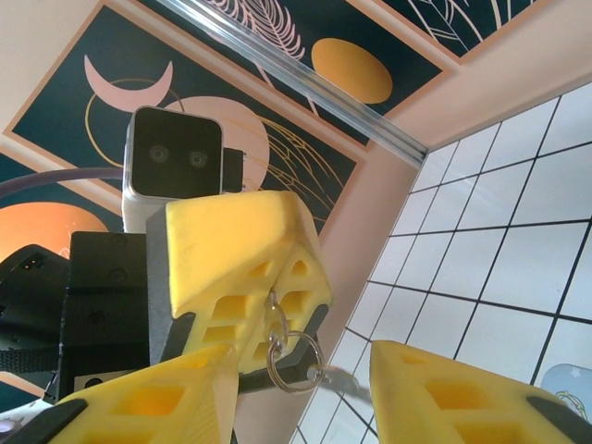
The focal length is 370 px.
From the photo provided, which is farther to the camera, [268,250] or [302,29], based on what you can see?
[302,29]

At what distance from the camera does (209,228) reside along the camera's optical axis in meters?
0.096

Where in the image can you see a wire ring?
(294, 355)

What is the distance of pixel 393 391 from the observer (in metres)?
0.072

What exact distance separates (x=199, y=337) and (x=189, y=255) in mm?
24

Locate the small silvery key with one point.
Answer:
(344,379)

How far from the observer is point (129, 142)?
6.47 inches

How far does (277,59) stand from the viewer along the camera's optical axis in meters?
0.769

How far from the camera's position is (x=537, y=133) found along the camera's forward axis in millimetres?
480

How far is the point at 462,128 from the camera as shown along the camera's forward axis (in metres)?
0.686

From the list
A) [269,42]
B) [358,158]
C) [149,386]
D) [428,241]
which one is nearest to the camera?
[149,386]

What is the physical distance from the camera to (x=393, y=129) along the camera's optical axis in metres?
0.813

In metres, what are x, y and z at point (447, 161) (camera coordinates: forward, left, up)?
(0.673, -0.280, 0.119)

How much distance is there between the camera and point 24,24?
0.675m

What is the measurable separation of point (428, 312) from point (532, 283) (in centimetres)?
15.2

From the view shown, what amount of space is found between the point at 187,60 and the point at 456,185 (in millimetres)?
577

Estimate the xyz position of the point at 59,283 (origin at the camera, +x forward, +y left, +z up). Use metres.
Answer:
(0.192, 0.125, -0.031)

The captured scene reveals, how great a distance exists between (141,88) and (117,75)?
0.168 ft

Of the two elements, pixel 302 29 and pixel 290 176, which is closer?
pixel 302 29
